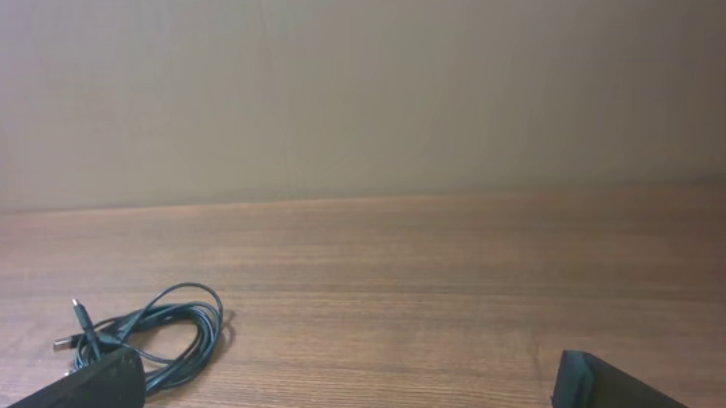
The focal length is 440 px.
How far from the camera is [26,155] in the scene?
694 millimetres

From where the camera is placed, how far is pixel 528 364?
1.066ft

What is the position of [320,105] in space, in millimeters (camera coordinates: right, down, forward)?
(-59, -135, 598)

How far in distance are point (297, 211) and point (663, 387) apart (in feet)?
1.498

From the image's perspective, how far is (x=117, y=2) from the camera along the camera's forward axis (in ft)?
1.870

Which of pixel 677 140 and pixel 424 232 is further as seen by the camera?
pixel 677 140

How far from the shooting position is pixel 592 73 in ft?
1.760

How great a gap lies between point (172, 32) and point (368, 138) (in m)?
0.298

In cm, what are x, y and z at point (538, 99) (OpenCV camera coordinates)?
(22.4, -13.2, 55.9)

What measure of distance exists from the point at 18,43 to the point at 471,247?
68.5cm

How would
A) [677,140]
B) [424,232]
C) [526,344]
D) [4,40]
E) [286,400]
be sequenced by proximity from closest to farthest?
[286,400]
[526,344]
[424,232]
[677,140]
[4,40]

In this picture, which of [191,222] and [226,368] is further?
[191,222]

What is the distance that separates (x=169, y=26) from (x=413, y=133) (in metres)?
0.356

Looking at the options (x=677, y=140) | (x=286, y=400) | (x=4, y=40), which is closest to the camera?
(x=286, y=400)

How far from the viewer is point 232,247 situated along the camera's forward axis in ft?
1.787

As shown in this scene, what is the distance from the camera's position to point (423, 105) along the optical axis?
58.1cm

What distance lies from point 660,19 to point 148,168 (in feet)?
2.353

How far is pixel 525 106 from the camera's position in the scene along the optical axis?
56.4cm

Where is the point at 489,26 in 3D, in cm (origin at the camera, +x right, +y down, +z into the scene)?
(15.2, -21.4, 52.8)

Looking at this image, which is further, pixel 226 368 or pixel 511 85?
pixel 511 85

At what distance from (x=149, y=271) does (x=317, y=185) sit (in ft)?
0.845

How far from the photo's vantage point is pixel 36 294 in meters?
0.491

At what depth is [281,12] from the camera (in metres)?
0.551
